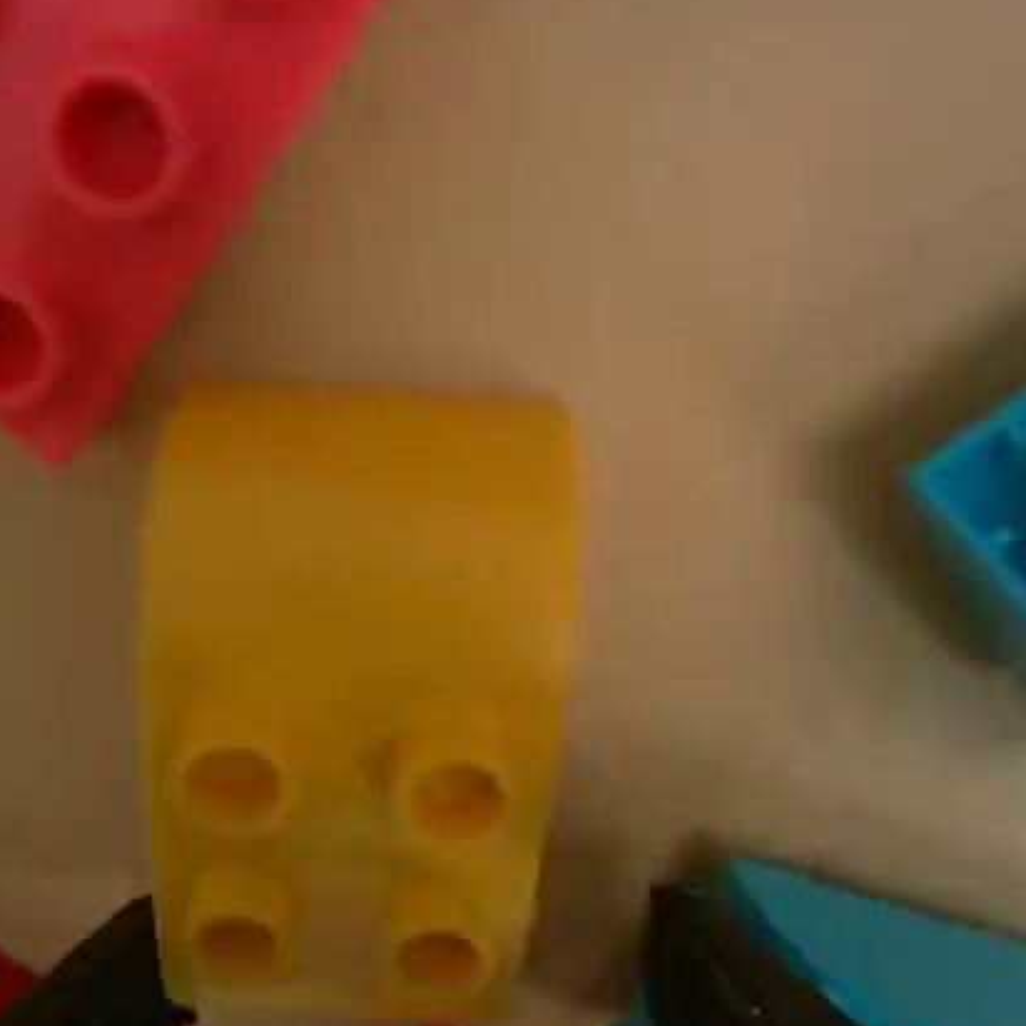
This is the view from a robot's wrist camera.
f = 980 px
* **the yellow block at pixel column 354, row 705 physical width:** 3 cm.
